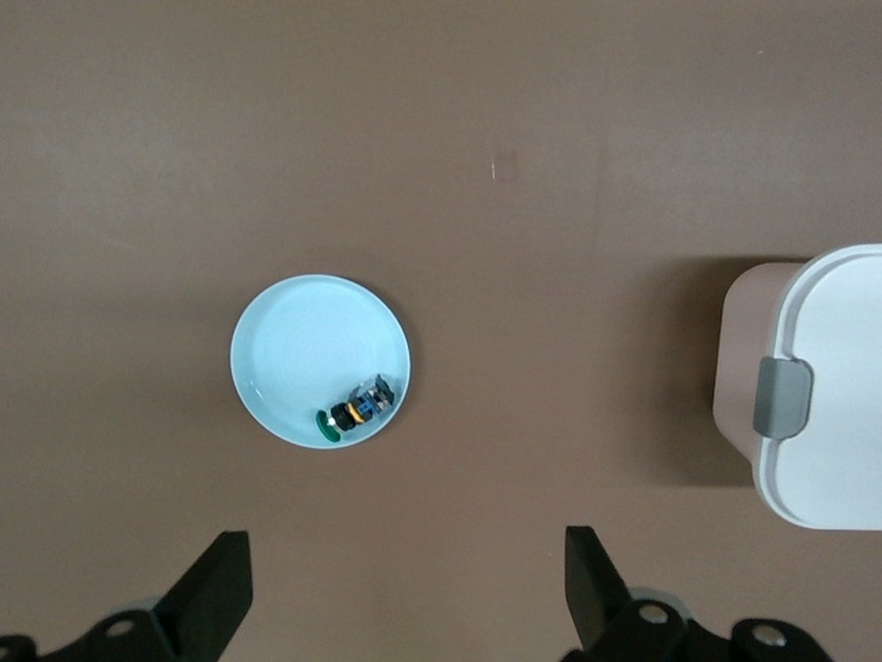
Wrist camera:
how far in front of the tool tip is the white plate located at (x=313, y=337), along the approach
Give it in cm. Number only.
39.8
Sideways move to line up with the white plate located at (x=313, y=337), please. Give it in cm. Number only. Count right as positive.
-12.8
